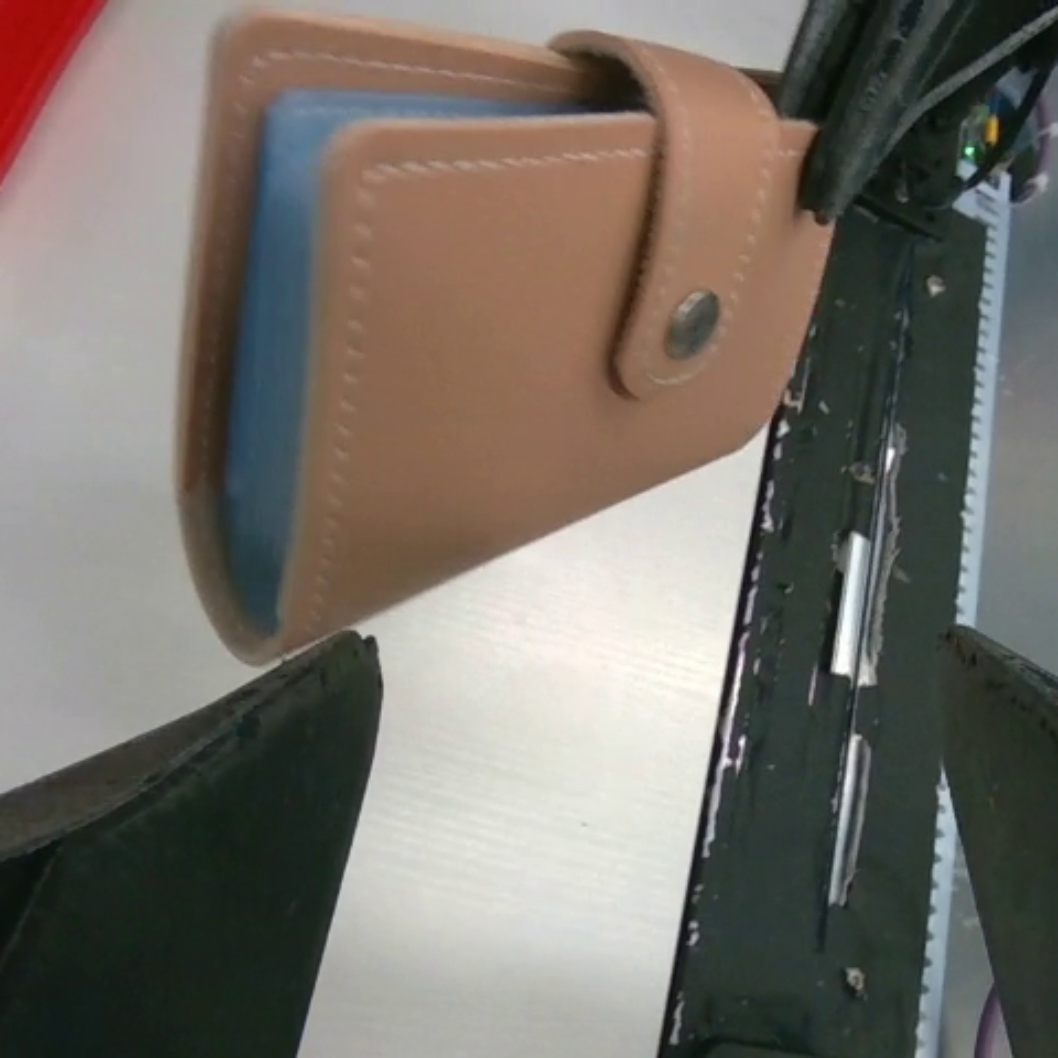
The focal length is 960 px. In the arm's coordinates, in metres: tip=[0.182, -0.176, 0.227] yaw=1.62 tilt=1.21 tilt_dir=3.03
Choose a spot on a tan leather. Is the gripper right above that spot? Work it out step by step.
Tan leather: pixel (523, 236)
Where the gripper would land: (416, 749)
Offset right in the image ≈ -0.036 m, after correcting for the viewing angle (in raw pixels, the point is right of the landing spot)
Offset up in the image ≈ 0.034 m
Image right, in the arm's axes = (cos(yaw), sin(yaw)) = (cos(1.62), sin(1.62)) = (-0.049, 0.999)
Image up, in the arm's axes = (-sin(yaw), cos(yaw)) = (-0.999, -0.049)
Move = offset right * image right + offset up * image up = -0.036 * (-0.049, 0.999) + 0.034 * (-0.999, -0.049) = (-0.032, -0.038) m
Goal = tip + move = (0.182, -0.176) + (-0.032, -0.038) = (0.150, -0.214) m
Length of the move = sqrt((-0.032)^2 + (-0.038)^2) = 0.050 m
Lined up (within 0.02 m)? 0.050 >= 0.02, so no
